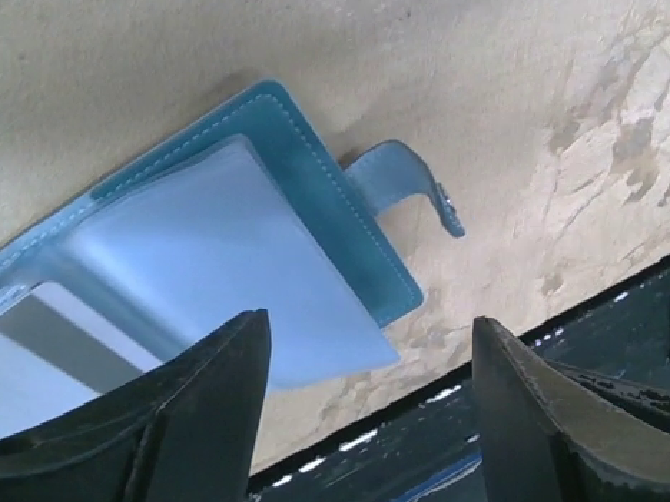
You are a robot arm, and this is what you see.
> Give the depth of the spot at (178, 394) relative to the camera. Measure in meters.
0.095
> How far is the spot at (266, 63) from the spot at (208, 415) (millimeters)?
107
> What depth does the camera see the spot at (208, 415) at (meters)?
0.103
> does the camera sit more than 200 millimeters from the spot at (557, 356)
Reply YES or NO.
YES
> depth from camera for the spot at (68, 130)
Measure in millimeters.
163
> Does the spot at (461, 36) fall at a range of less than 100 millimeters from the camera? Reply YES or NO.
NO
